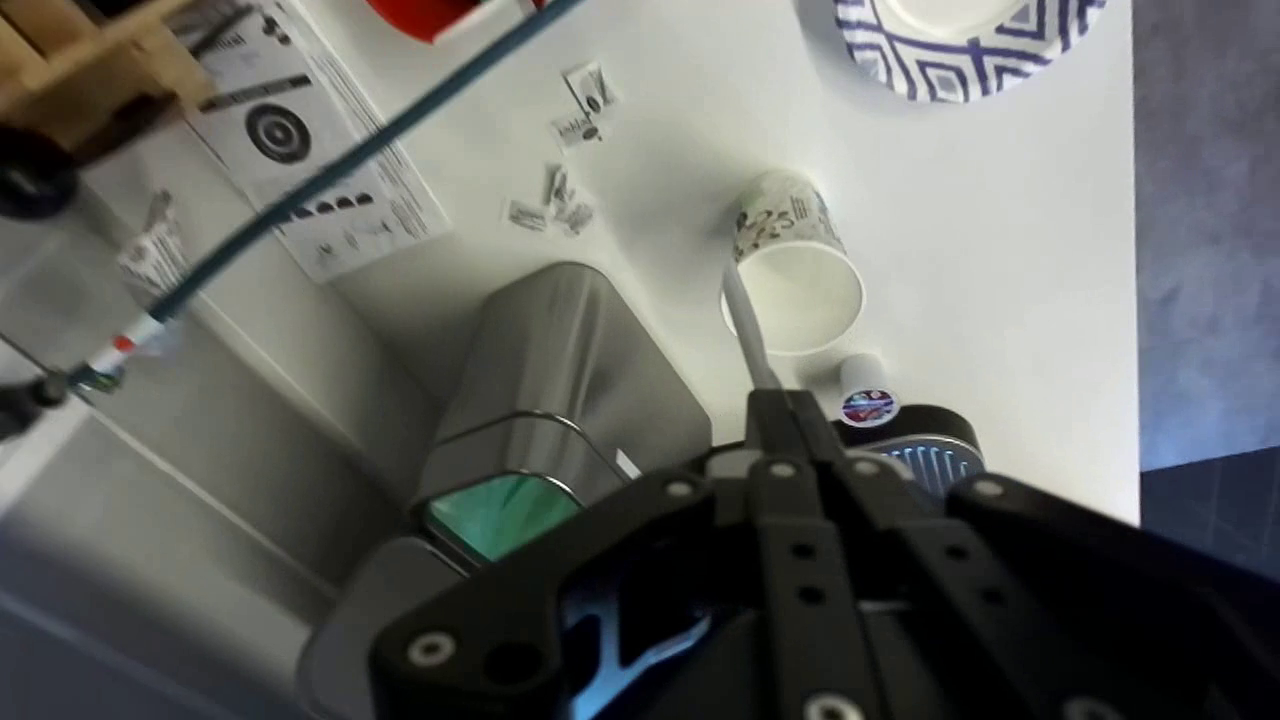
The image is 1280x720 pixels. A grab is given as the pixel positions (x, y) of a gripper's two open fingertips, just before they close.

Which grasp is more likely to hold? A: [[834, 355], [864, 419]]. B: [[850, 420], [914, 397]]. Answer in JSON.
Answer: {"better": "A", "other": "slips"}

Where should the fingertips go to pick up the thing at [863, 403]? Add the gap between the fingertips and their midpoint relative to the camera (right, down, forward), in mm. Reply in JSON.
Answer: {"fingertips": [[828, 391], [905, 376]], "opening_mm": 64, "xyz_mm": [187, 18, 625]}

